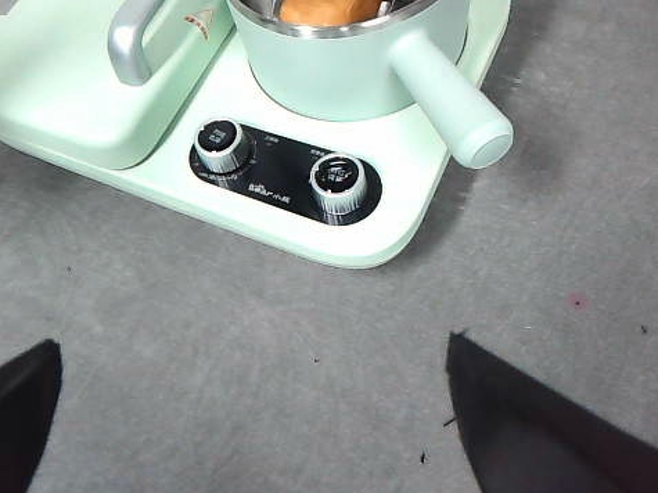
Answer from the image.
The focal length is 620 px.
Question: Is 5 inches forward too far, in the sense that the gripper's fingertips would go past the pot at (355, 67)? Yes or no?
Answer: no

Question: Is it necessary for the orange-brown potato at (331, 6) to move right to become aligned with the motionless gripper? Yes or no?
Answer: no

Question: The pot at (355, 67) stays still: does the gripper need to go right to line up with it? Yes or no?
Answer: yes

